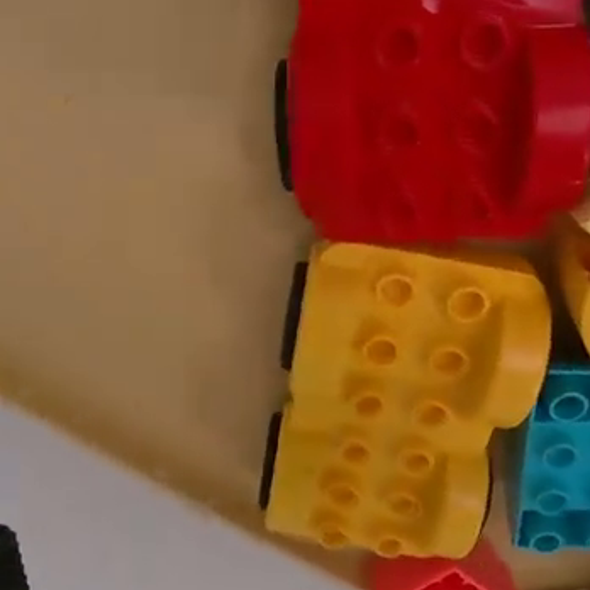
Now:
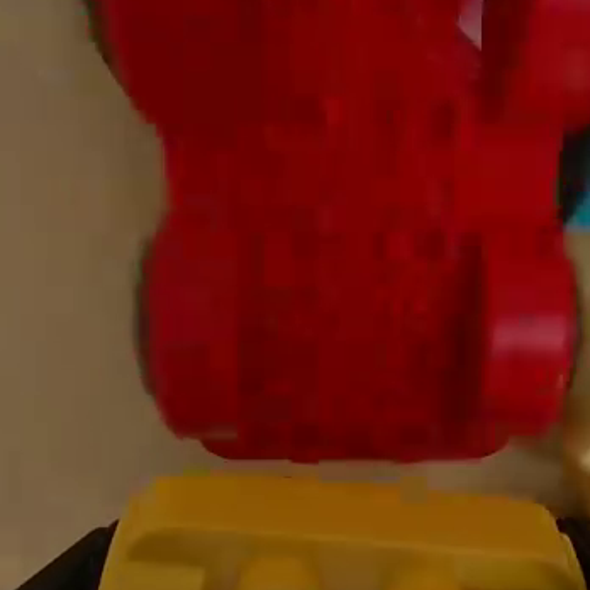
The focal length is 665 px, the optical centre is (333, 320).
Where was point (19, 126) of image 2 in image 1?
[215, 11]
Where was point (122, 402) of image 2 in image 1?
[268, 227]
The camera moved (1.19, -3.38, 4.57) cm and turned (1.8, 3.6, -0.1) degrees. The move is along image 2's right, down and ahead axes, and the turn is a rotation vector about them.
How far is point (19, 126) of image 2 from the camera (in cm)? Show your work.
Match in image 1: (215, 11)
Lens distortion: small
With the camera's turn undone = (215, 11) rotated by (-1.8, -3.6, 0.1) degrees = (174, 32)
Shift in x = 174 - 19 = 155 px
Pixels from centre = 174 - 333 = -159 px
Depth = (focal length · move right - pixels from centre · move ahead) / shift = (665 · 1.19 - (-159) · 4.57) / 155 = (791.35 - (-726.63)) / 155 = 1517.98 / 155 = 9.8 cm
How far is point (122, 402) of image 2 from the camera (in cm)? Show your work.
Match in image 1: (268, 227)
Lens distortion: small
With the camera's turn undone = (268, 227) rotated by (-1.8, -3.6, 0.1) degrees = (226, 247)
Shift in y = 247 - 402 = -155 px
Pixels from centre = 247 - 320 = -73 px
Depth = (focal length · move down - pixels from centre · move ahead) / shift = (665 · (-3.38) - (-73) · 4.57) / (-155) = (-2247.7 - (-333.61)) / (-155) = -1914.09 / (-155) = 12.3 cm
